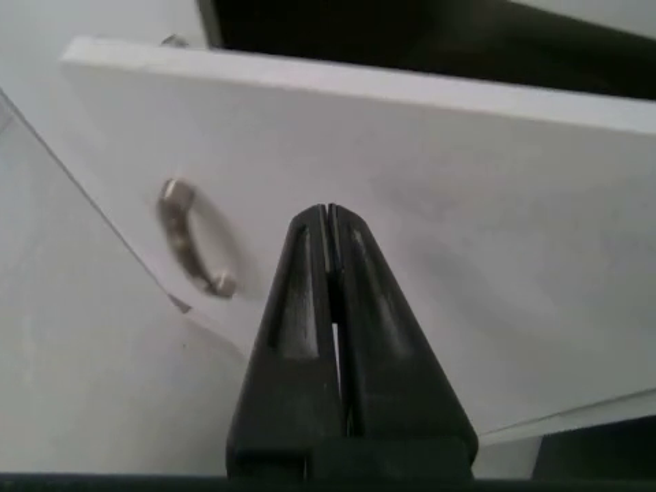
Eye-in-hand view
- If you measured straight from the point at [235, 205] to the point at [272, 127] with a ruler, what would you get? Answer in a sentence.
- I'd say 0.052 meters.
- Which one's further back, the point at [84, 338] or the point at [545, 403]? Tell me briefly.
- Probably the point at [84, 338].
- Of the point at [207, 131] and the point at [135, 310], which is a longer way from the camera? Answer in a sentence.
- I'd go with the point at [135, 310].
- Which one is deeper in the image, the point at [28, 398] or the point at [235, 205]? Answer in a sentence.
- The point at [28, 398] lies farther out.
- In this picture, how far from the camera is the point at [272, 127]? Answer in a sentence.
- It's about 0.137 meters away.
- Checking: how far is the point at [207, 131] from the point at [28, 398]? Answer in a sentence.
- That's roughly 1.056 meters.
